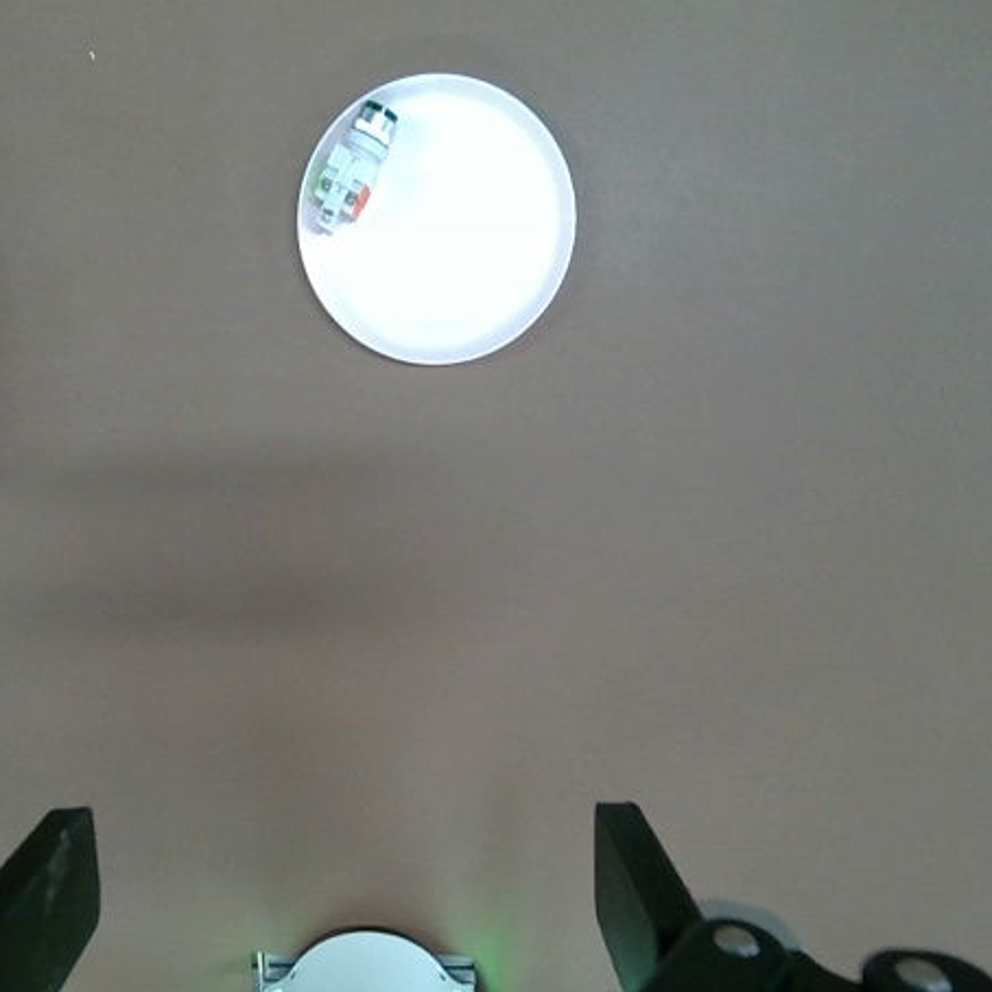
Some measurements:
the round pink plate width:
7.3 inches
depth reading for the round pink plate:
22.8 inches
